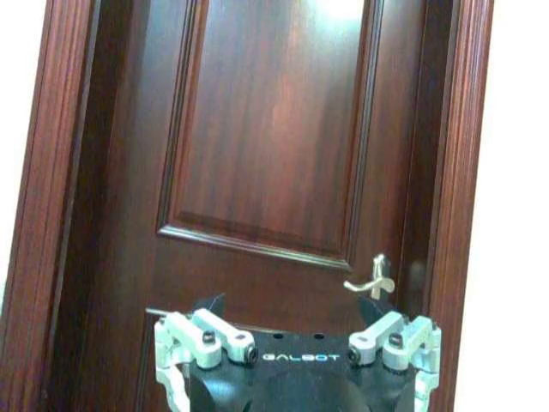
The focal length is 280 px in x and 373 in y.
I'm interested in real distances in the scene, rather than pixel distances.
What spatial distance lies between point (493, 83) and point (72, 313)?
2.991ft

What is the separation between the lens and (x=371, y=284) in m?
0.60

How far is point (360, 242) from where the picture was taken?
2.114 feet

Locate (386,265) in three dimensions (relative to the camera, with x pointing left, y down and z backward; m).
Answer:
(-0.251, 0.095, -0.640)

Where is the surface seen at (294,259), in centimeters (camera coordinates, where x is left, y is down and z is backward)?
(-3.9, 8.2, -62.2)

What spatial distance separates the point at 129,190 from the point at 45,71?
0.659 feet

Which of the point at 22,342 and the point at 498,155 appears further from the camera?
the point at 498,155

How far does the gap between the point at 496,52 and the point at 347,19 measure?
0.32 m

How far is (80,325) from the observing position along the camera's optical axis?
547mm

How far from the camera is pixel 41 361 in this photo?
46.7cm

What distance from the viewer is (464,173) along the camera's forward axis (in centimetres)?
55.5

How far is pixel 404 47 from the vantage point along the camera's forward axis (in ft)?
2.19

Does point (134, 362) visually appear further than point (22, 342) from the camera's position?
Yes

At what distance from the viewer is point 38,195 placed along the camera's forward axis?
1.532 ft

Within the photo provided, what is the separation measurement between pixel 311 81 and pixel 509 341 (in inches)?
23.24

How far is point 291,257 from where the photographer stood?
0.62 m

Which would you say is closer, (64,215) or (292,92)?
(64,215)

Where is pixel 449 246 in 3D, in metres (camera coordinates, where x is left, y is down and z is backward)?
(-0.341, 0.054, -0.548)

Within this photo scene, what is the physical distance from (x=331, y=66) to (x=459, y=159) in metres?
0.31

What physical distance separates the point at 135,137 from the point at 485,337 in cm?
79.2

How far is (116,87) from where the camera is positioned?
1.880 ft
